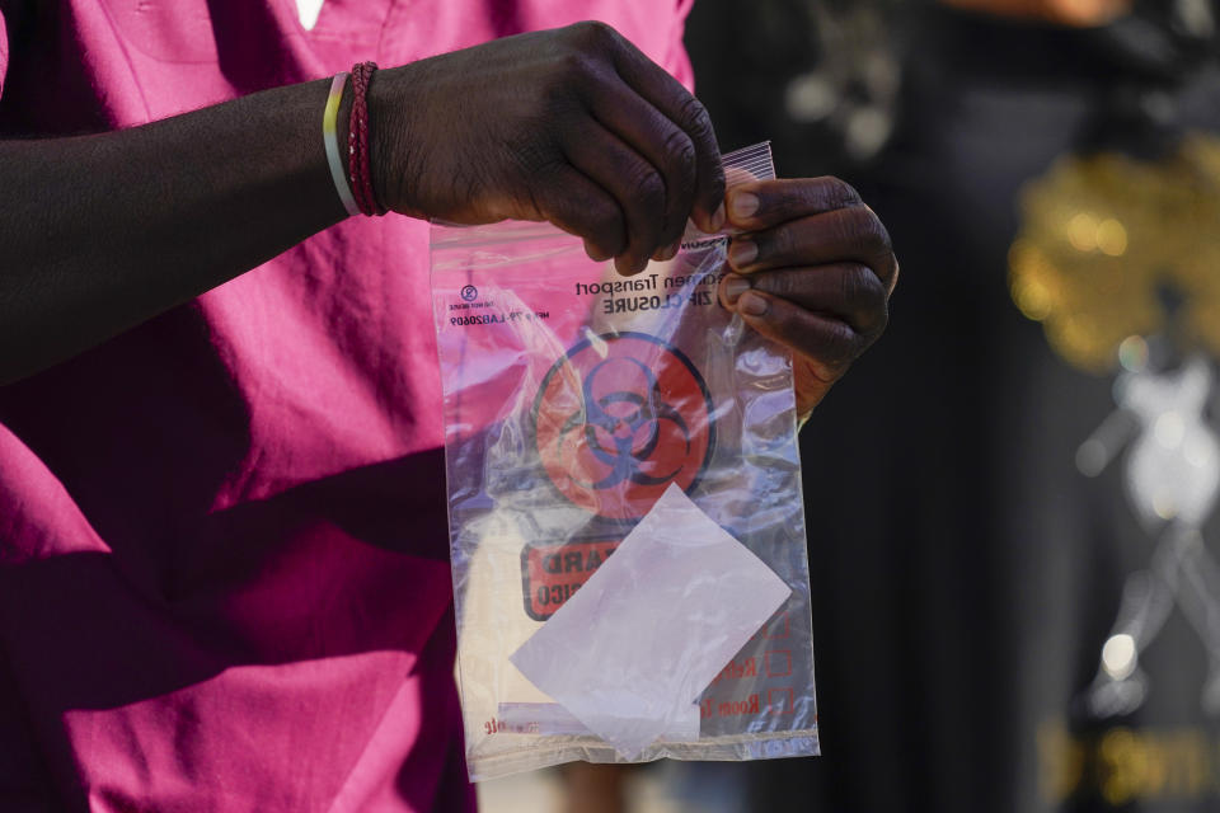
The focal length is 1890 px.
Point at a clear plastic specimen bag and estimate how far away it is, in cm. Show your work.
Location: (620, 506)
Opposite edges: (569, 236), (666, 755)
Apparent size = √((666 − 569)² + (755 − 236)²) = 528 px
True size ≈ 22.4 cm
Distance from the camera = focal length × true size / apparent size = 1890 × 22.4 / 528 = 80.2 cm
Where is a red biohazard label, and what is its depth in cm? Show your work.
Location: (623, 423)
Opposite edges: (580, 506), (665, 343)
Apparent size = √((665 − 580)² + (506 − 343)²) = 184 px
True size ≈ 7.8 cm
Distance from the camera = focal length × true size / apparent size = 1890 × 7.8 / 184 = 80.1 cm
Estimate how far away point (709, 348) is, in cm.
81.5
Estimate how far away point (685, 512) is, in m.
0.804
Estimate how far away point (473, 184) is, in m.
0.712
